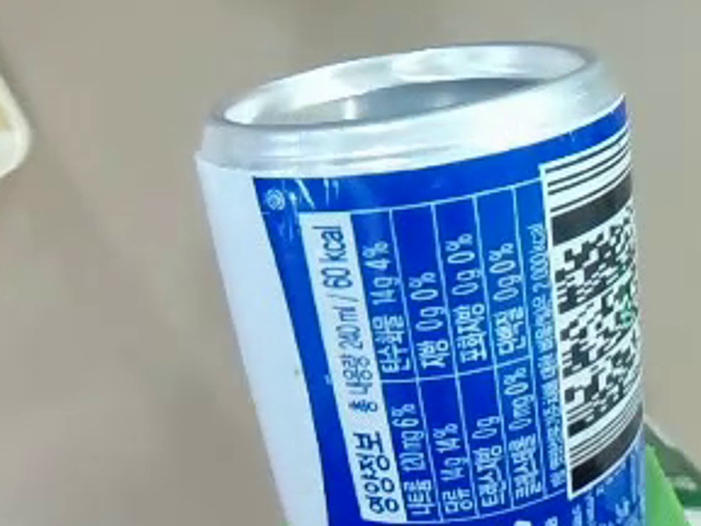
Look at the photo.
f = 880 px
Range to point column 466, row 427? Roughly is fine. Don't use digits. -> ninety-one millimetres
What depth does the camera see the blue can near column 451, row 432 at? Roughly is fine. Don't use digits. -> ninety-one millimetres
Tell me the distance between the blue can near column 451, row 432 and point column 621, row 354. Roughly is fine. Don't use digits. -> twenty-two millimetres
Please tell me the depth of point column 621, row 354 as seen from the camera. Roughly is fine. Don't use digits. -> ninety-five millimetres
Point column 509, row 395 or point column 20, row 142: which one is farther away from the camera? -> point column 20, row 142
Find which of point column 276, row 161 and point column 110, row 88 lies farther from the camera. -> point column 110, row 88
